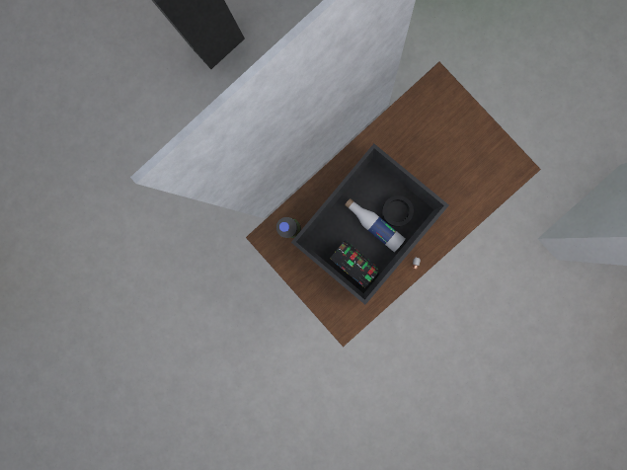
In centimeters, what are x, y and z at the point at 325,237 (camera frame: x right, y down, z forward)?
(4.4, 0.8, 149.8)

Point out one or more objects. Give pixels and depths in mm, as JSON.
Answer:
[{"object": "box", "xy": [354, 264], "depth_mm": 1392}, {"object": "bottle", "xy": [376, 226], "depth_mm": 1423}]

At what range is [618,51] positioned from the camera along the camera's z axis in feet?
7.36

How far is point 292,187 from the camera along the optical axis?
229.2 cm

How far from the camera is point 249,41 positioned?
2437 mm

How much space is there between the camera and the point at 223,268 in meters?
2.43

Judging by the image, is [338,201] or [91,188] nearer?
[338,201]

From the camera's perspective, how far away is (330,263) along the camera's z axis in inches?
58.86

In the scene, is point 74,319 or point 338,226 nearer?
point 338,226

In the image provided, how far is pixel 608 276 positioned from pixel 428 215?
144.2cm

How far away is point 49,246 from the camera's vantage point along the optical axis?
8.283 feet

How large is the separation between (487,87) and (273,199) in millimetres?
1322

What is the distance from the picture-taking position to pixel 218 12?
209.6cm

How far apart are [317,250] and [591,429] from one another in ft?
6.27

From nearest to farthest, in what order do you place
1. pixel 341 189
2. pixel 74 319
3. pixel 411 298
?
pixel 341 189, pixel 411 298, pixel 74 319

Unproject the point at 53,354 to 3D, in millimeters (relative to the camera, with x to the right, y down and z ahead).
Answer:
(-1460, 677, 2511)

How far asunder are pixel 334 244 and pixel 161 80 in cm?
163.1

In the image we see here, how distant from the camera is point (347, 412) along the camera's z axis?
234.8cm
